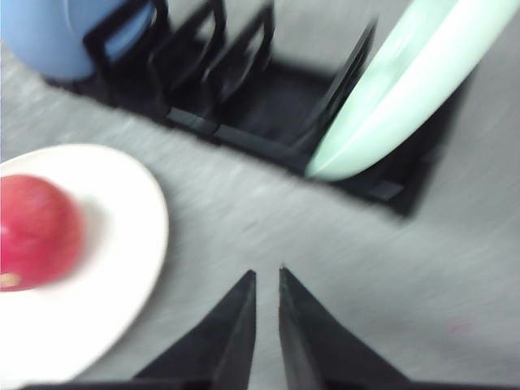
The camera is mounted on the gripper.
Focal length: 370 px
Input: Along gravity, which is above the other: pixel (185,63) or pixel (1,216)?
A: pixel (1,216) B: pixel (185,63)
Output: A: pixel (1,216)
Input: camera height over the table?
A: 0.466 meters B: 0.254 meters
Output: B: 0.254 meters
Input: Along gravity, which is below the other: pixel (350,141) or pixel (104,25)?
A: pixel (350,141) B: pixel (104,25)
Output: B: pixel (104,25)
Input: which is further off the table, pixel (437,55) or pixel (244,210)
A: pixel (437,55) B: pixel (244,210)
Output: A: pixel (437,55)
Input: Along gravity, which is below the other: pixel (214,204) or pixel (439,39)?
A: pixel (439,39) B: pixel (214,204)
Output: B: pixel (214,204)
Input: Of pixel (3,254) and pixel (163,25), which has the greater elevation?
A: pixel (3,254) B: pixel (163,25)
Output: A: pixel (3,254)
